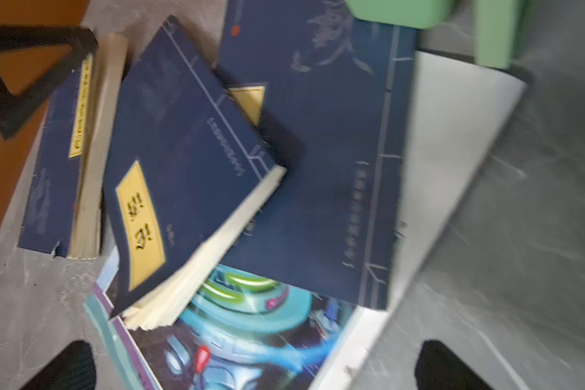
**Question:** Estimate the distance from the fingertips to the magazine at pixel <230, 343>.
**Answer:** Estimated at 12.8 cm.

